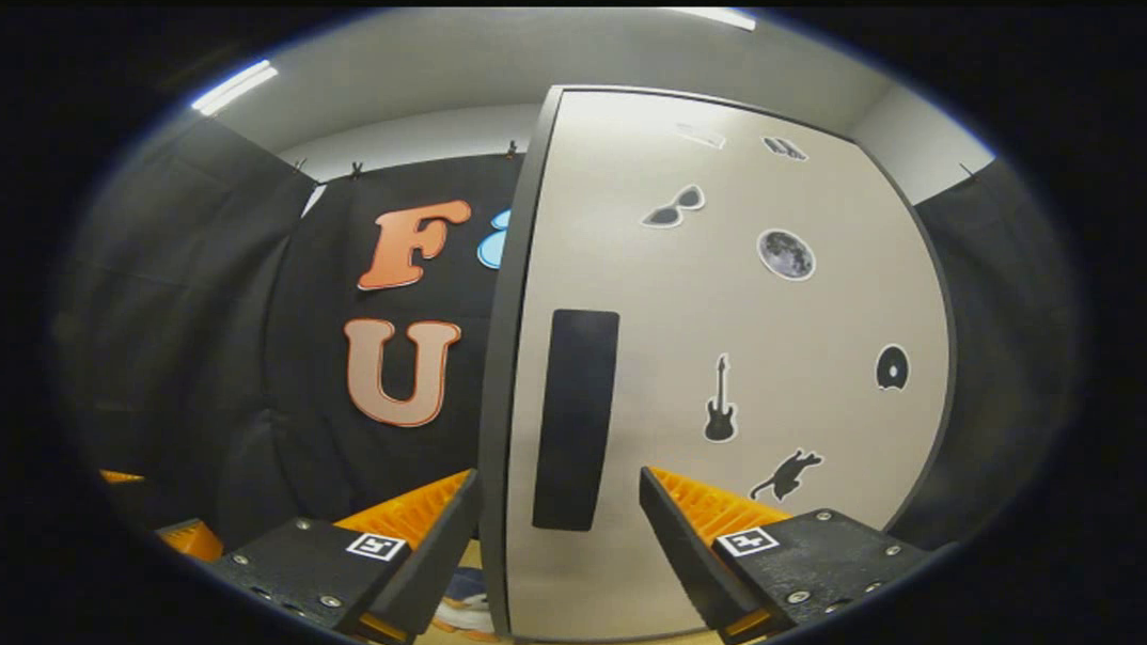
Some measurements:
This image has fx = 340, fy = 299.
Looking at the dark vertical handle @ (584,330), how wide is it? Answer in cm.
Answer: 3.8 cm
